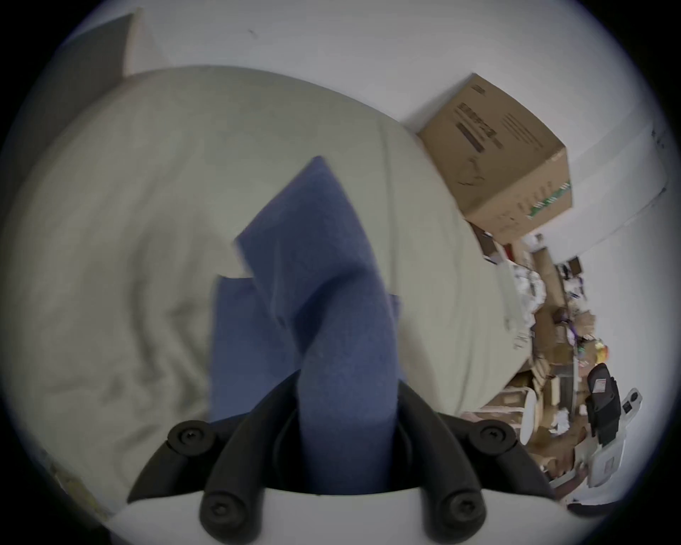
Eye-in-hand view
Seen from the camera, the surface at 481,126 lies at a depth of 53.5 cm.
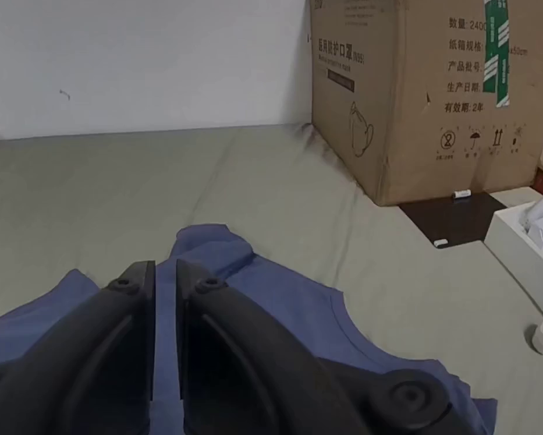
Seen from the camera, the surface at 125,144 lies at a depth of 98.0 cm.
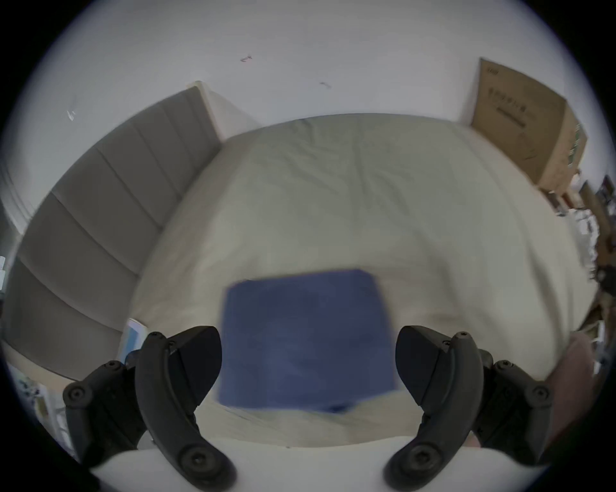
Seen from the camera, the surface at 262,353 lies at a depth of 21.9 cm.
